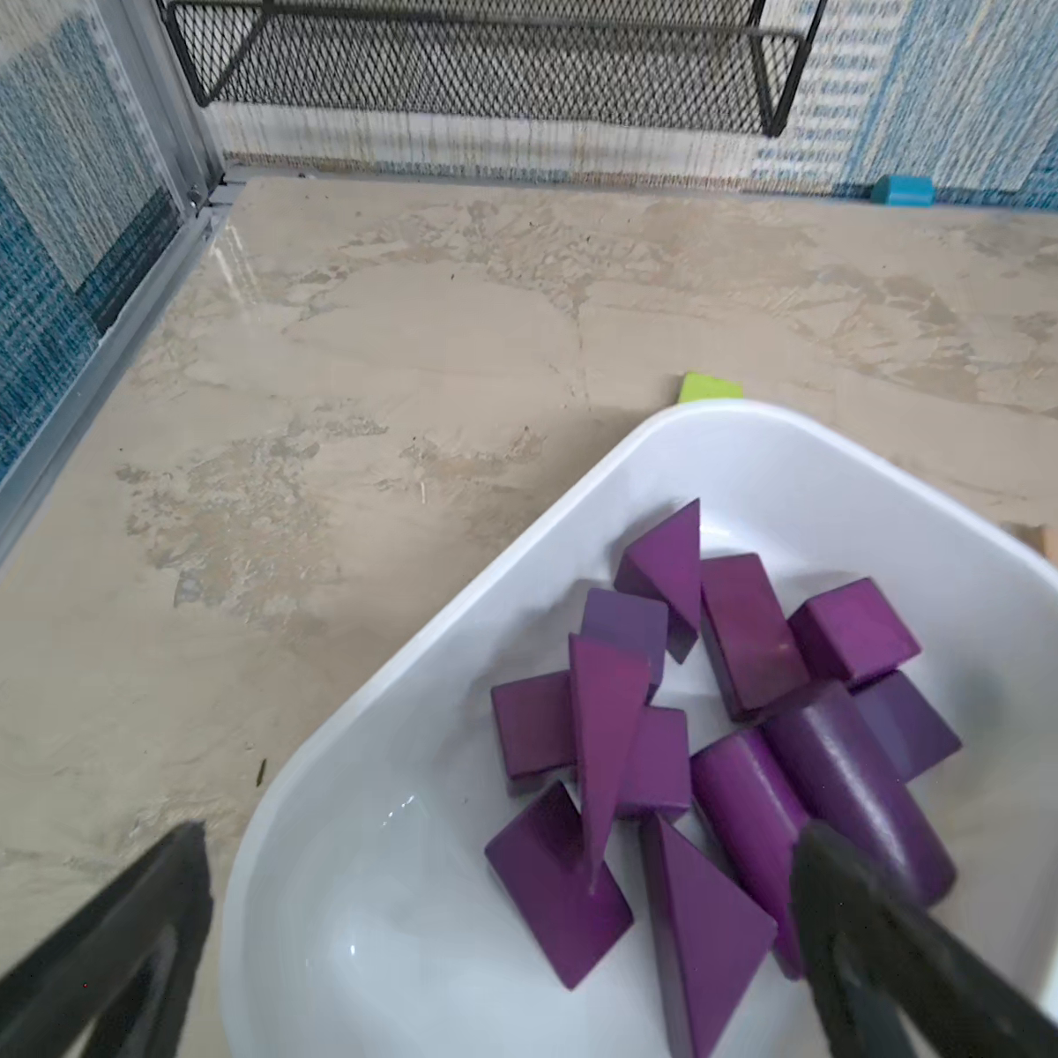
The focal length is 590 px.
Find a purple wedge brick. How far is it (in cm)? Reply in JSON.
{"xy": [575, 912], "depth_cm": 17.4}
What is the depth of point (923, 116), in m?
0.41
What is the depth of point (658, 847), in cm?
17.9
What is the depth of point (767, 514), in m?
0.24
